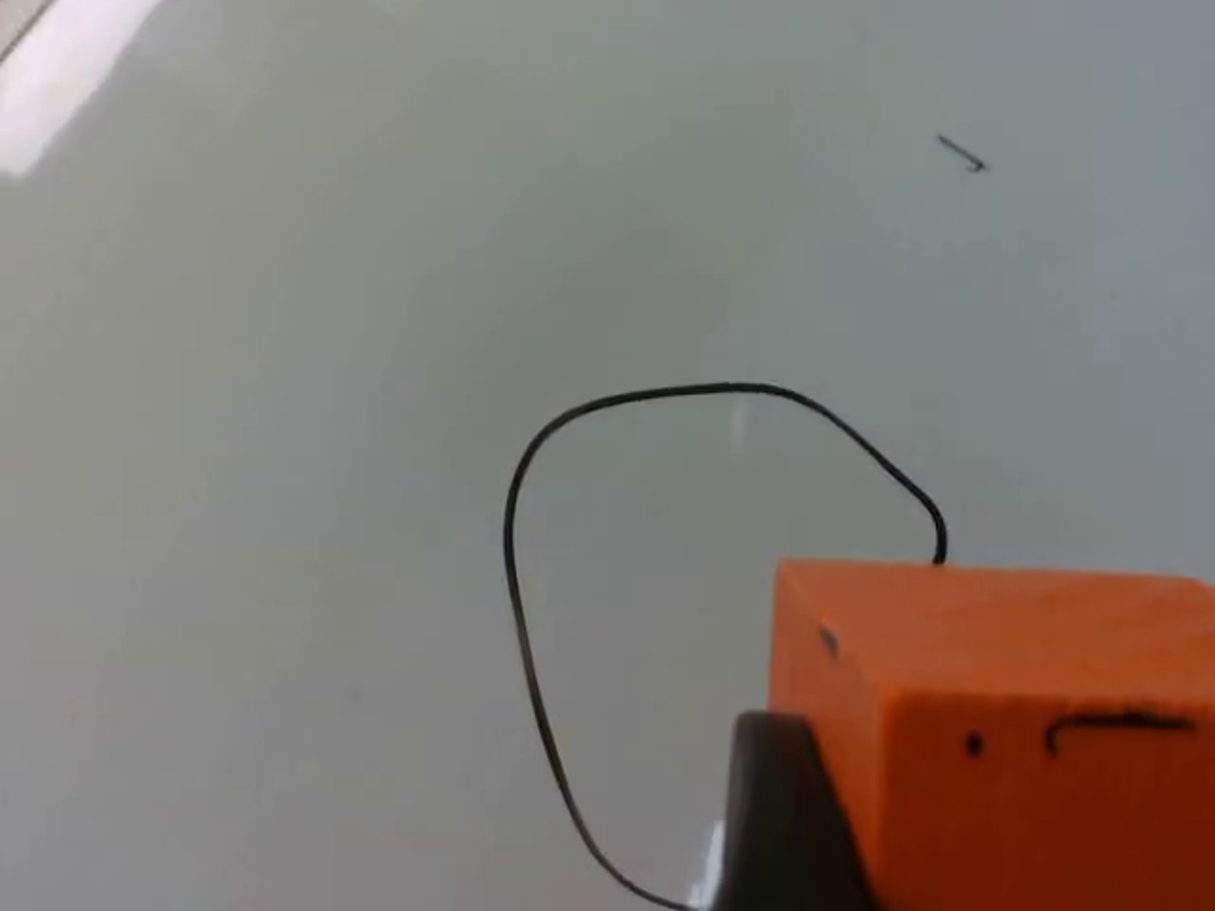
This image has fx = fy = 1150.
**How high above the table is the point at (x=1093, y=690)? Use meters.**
About 0.150 meters

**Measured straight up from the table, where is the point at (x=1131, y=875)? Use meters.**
About 0.151 meters

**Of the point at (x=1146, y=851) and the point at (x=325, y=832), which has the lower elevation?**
The point at (x=325, y=832)

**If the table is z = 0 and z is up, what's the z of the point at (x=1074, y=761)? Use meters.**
About 0.152 meters

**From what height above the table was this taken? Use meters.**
About 0.236 meters

